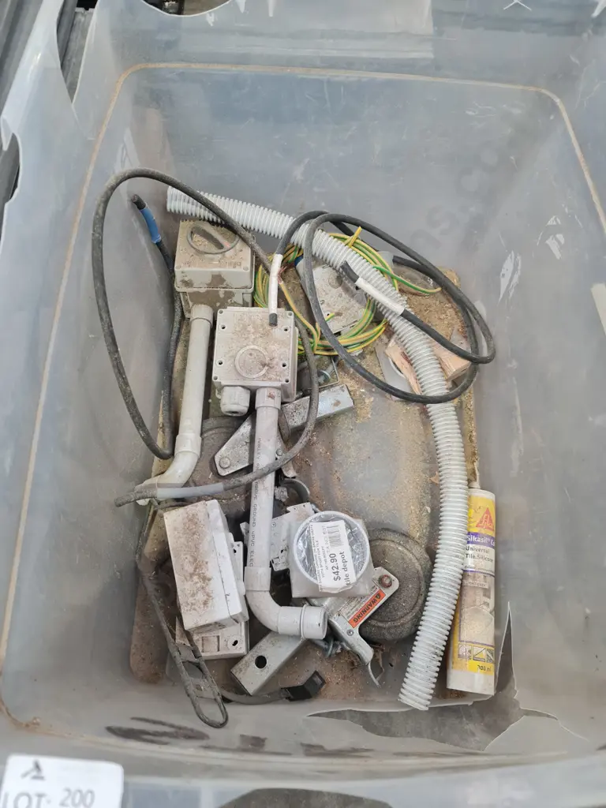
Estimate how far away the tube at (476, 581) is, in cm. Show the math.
Opposite edges: (472, 488), (469, 693)
Actual size: about 23.8 cm
Apparent size = sqrt((472 - 469)^2 + (693 - 488)^2) = 205 px
Focal length: about 580 px
Depth = focal length * actual size / apparent size = 580 * 23.8 / 205 = 67.3 cm
